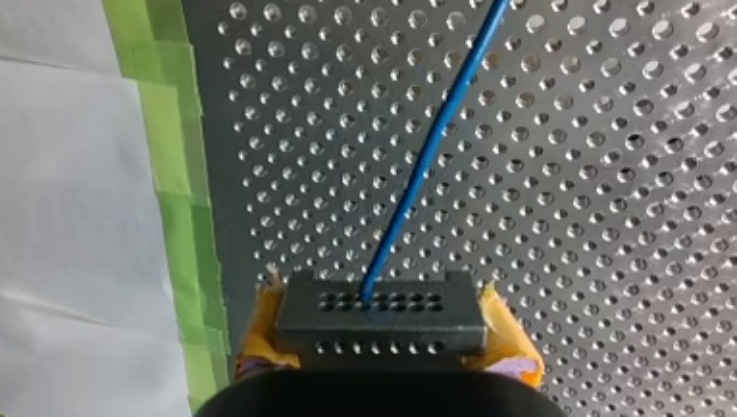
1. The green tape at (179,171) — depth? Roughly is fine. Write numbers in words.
thirty-nine centimetres
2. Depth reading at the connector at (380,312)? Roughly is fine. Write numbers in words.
eleven centimetres
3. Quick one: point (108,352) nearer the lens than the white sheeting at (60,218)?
no
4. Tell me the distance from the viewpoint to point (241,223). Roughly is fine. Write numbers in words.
forty-one centimetres
